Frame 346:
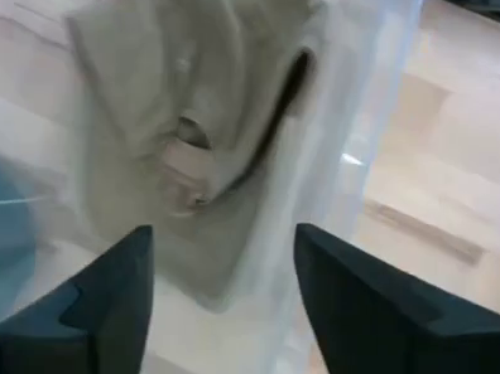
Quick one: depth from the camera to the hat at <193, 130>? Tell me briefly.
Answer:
Roughly 28.9 cm from the viewpoint.
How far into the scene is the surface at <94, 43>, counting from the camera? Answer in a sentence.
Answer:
It's 27.7 cm away.
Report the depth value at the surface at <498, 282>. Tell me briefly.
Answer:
Roughly 30.9 cm from the viewpoint.
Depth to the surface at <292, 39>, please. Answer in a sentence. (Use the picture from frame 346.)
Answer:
I'd estimate 27.6 cm.
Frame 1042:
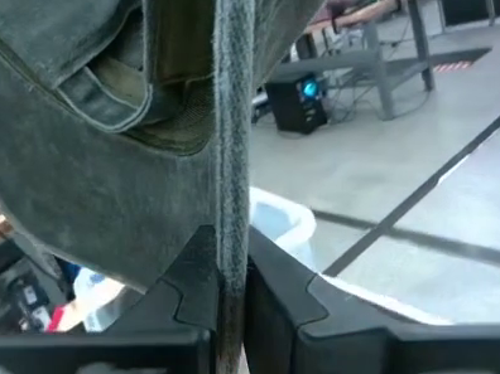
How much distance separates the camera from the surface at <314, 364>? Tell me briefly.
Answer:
About 5.5 cm.
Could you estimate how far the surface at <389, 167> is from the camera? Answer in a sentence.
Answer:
The surface at <389, 167> sits about 278.1 cm away.
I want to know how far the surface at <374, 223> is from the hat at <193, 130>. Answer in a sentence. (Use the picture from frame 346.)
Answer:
It comes to 14.3 cm.
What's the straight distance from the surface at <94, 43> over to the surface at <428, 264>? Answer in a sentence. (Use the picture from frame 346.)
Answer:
My estimate is 28.3 cm.
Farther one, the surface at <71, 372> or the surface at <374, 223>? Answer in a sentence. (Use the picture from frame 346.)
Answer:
The surface at <374, 223> is the farther one.
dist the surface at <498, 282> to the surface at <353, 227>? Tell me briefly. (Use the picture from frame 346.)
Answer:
Approximately 10.5 cm.
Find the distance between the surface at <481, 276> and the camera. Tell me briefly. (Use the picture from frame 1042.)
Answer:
Somewhere near 174.2 cm.
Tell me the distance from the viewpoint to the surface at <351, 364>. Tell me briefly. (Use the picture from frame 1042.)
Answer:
4.6 cm.
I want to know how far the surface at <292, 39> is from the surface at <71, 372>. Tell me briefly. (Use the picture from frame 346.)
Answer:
Roughly 26.2 cm in a straight line.
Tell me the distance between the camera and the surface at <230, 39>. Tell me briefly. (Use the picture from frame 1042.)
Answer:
About 6.8 cm.
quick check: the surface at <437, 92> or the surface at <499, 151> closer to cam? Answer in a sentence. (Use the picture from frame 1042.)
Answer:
That's the surface at <499, 151>.
